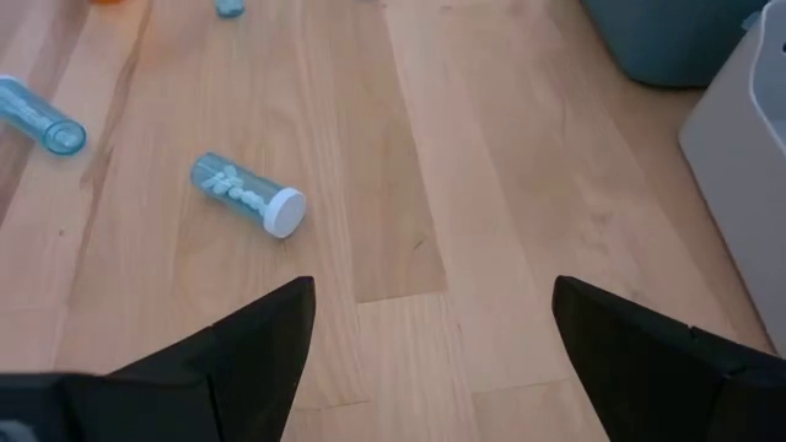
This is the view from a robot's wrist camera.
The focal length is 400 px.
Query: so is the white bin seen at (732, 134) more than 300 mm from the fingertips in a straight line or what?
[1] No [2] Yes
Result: 1
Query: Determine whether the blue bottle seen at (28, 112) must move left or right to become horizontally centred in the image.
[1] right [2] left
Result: 1
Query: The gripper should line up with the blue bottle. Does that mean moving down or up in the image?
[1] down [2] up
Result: 2
